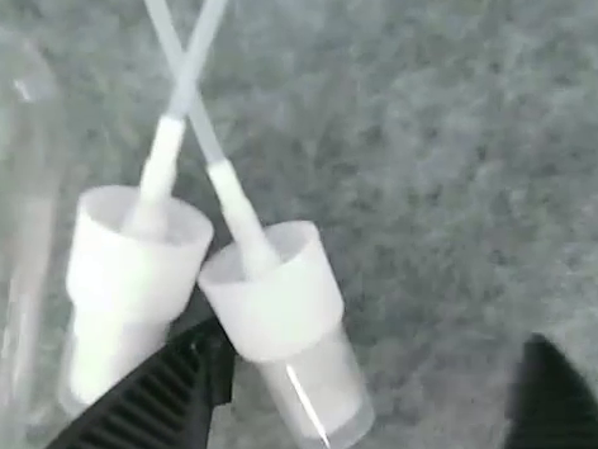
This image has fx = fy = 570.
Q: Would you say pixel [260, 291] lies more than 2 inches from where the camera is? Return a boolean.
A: true
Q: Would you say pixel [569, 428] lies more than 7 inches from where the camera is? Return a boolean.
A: false
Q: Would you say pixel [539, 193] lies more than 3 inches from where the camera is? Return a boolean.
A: true
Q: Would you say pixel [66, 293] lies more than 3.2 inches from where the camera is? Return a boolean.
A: true
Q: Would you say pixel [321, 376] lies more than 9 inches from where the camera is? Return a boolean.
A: false
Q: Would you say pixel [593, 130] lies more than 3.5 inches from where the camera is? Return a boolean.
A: true
